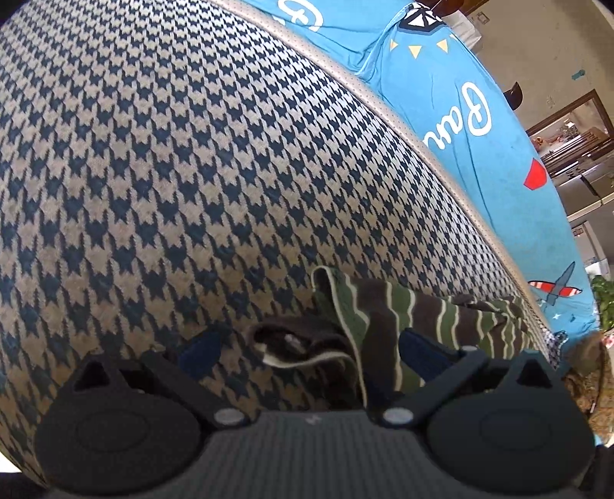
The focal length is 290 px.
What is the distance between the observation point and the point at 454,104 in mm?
338

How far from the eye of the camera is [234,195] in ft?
0.642

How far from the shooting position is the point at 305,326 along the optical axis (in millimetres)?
177

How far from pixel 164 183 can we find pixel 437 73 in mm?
384

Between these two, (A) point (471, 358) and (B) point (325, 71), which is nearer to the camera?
(A) point (471, 358)

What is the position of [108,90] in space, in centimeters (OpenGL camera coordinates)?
(-16.6, 14.1, -15.4)

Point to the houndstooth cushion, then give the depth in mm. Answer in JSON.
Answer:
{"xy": [191, 172], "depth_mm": 181}

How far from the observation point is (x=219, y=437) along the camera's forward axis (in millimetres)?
50

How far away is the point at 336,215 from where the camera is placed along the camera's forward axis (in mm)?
245

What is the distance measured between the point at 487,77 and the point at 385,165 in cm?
25.1

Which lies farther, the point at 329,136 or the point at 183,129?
the point at 329,136

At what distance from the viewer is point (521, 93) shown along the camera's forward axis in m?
1.633

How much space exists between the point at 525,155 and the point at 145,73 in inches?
21.13

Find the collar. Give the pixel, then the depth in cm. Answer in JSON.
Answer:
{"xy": [299, 345], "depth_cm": 16.8}

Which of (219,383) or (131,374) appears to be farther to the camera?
(219,383)

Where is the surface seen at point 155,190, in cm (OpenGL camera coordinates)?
(-10.3, 4.9, -16.2)

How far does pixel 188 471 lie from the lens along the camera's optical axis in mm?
40

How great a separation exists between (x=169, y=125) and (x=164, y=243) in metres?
0.099

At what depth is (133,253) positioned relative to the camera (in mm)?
142
